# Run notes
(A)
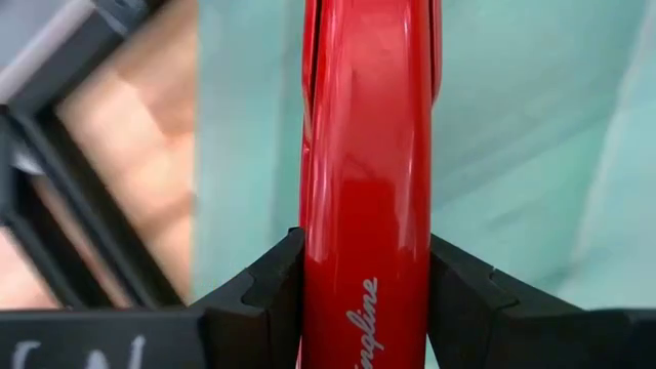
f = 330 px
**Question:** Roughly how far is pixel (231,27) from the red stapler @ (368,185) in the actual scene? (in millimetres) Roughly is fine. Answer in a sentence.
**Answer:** That's roughly 159 millimeters.

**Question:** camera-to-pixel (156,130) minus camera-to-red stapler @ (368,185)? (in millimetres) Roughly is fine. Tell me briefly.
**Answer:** Something like 135 millimeters.

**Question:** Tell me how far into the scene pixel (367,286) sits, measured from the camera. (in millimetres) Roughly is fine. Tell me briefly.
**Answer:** Around 77 millimeters.

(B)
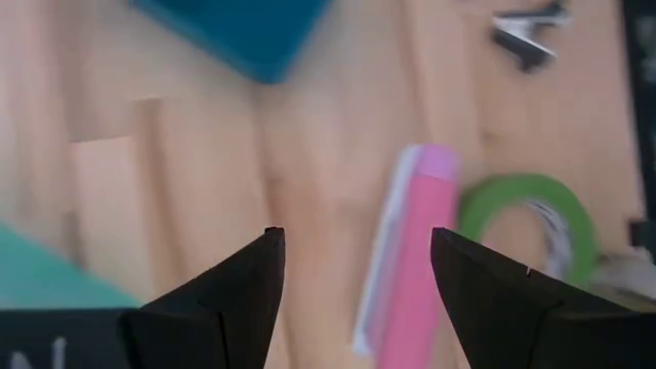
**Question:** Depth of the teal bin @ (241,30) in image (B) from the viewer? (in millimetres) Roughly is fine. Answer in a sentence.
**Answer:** It's 256 millimeters away.

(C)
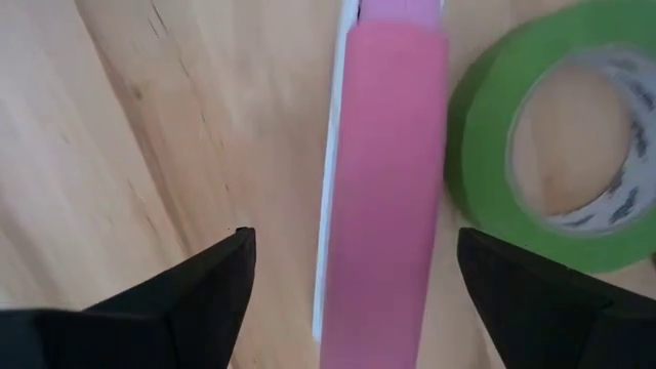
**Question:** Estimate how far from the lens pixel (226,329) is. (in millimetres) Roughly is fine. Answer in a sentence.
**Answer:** Pixel (226,329) sits about 82 millimeters away.

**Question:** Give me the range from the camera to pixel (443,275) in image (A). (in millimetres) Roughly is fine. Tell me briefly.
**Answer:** Estimated at 78 millimeters.

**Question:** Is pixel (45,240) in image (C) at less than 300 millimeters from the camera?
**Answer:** Yep

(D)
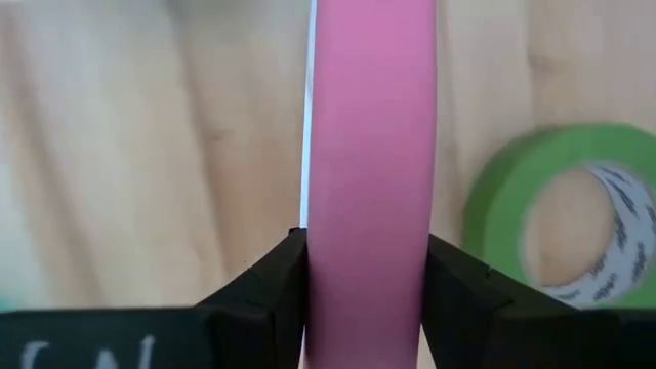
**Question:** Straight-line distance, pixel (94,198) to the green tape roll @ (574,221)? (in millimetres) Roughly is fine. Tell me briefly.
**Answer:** About 273 millimeters.

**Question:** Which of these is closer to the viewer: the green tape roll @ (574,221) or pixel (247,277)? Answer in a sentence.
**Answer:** Pixel (247,277) is closer.

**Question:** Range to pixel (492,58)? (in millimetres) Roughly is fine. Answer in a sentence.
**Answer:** Pixel (492,58) sits about 183 millimeters away.

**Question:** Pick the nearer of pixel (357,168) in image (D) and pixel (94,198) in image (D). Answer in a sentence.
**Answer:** Pixel (357,168) in image (D) is closest.

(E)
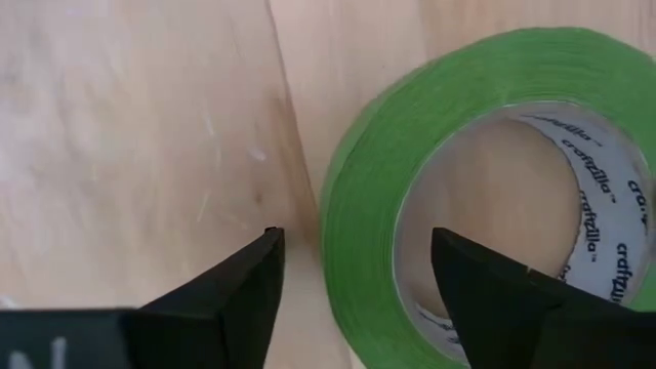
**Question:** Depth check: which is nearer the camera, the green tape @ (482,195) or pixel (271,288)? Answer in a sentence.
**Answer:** That would be pixel (271,288).

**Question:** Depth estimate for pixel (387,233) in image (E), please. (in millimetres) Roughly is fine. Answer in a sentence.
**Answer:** That's 90 millimeters.

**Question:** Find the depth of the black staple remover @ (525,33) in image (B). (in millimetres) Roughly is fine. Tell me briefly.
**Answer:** Roughly 276 millimeters from the viewpoint.

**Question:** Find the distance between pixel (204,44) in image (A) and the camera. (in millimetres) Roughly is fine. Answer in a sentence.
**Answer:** It's about 195 millimeters away.

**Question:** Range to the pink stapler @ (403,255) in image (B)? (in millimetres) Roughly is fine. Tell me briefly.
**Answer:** Approximately 216 millimeters.

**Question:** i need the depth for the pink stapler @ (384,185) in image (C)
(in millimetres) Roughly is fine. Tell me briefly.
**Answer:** 100 millimeters from the camera.

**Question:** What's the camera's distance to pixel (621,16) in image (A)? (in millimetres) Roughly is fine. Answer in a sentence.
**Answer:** The camera is 150 millimeters from pixel (621,16) in image (A).

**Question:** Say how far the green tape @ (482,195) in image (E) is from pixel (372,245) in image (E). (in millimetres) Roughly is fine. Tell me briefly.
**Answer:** Somewhere around 54 millimeters.

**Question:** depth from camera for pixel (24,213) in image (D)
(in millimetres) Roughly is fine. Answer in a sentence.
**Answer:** The depth is 167 millimeters.

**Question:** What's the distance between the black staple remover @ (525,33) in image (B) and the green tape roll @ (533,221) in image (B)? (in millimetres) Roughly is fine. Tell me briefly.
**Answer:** Straight line: 161 millimeters.

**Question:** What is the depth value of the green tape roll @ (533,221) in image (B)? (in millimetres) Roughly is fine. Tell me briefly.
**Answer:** About 288 millimeters from the camera.

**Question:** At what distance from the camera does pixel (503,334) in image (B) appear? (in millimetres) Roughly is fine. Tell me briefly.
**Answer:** 69 millimeters or so.

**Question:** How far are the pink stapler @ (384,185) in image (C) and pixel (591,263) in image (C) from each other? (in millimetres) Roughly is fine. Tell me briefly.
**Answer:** roughly 125 millimeters

